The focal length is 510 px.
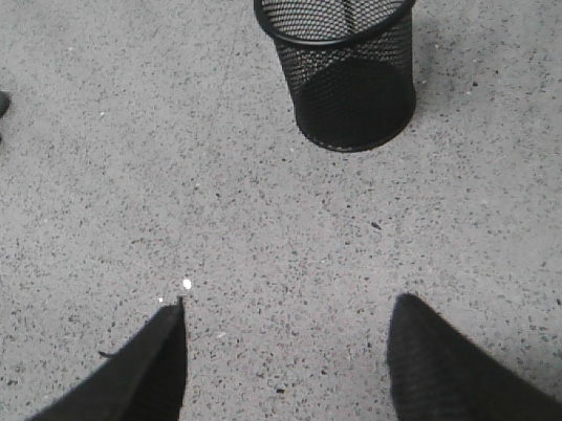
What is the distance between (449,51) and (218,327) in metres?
0.241

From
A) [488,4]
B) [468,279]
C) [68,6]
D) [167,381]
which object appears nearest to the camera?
[167,381]

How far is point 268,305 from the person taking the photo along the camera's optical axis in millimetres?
290

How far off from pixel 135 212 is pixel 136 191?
0.017 m

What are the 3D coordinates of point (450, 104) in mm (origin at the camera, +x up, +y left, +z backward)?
(69, -110, -331)

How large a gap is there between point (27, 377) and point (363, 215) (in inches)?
8.46

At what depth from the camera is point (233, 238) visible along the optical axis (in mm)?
318

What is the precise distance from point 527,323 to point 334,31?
20.1cm

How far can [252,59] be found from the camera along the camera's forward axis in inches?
15.57

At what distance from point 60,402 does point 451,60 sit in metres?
0.337

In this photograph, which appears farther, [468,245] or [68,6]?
[68,6]

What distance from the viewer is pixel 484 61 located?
342 millimetres

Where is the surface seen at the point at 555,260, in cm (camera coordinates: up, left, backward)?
(-2.6, -14.2, -26.6)

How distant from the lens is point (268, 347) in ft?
0.913

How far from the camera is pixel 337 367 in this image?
0.869 feet

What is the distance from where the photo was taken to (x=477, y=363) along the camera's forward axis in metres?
0.083

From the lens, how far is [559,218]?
0.907ft

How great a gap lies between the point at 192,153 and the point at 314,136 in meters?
0.088

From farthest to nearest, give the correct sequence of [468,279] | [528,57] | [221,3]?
[221,3] > [528,57] > [468,279]

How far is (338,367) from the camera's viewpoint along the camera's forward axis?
265 mm

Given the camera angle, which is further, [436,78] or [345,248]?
[436,78]

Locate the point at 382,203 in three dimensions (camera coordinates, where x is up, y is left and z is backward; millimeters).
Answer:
(4, -61, -306)

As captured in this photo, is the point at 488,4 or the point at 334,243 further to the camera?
the point at 488,4
